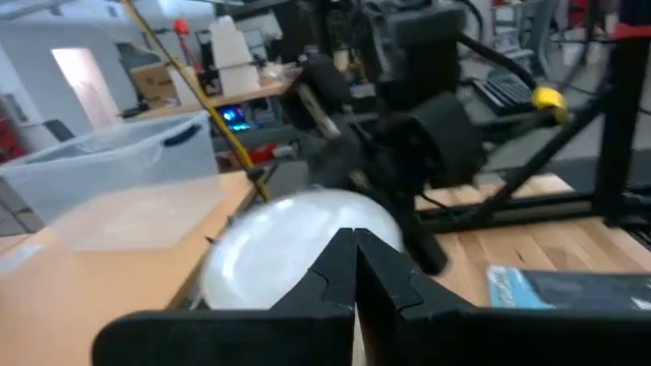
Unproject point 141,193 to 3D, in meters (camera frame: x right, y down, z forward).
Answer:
(-0.416, 0.016, 0.731)

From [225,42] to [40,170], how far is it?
1.756m

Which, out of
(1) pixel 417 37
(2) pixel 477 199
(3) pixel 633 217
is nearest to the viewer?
(1) pixel 417 37

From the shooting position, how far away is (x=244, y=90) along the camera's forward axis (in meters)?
2.321

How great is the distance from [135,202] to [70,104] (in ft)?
17.129

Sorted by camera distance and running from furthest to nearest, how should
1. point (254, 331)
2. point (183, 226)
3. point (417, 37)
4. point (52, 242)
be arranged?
point (52, 242) > point (183, 226) > point (417, 37) > point (254, 331)

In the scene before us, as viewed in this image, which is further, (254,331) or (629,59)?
(629,59)

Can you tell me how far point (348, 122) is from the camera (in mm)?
255

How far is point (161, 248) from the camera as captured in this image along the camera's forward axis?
0.806m

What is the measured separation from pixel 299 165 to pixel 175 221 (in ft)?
6.318

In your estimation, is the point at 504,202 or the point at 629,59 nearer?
the point at 629,59

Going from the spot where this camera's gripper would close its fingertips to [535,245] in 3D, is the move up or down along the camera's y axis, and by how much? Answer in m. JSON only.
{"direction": "down", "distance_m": 0.084}

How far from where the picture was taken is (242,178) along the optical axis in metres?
1.118

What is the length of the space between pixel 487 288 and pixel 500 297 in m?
0.034

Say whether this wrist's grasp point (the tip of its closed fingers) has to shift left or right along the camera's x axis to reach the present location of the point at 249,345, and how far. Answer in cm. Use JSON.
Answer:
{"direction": "left", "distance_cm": 1.9}

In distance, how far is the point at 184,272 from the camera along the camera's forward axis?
69.1cm

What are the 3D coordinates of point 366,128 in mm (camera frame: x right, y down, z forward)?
(31, -46, 263)

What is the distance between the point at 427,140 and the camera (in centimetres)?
23.5

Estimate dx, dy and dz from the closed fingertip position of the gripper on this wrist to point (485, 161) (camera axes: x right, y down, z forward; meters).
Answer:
(0.102, -0.037, 0.124)

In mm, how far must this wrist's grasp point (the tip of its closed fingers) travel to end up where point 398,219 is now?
151

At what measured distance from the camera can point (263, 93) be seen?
226.6 cm

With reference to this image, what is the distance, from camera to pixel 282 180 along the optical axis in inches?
113.93

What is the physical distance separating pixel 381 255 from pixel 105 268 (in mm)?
896

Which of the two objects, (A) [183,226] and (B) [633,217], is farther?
(A) [183,226]

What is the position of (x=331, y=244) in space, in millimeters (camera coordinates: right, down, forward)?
(1, 16, 89)

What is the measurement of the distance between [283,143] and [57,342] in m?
2.278

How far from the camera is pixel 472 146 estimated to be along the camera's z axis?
0.232 metres
